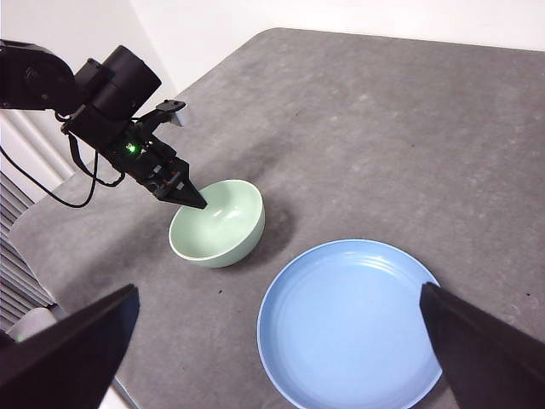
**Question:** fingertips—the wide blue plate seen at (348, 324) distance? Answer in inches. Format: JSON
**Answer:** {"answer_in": 12.5}

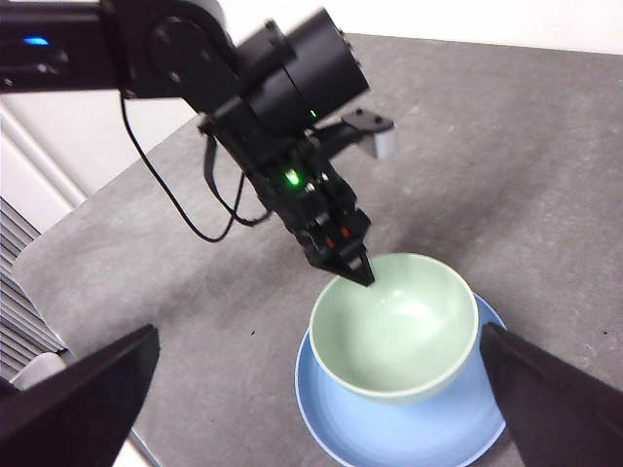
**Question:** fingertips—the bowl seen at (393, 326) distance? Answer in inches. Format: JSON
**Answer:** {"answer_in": 11.4}

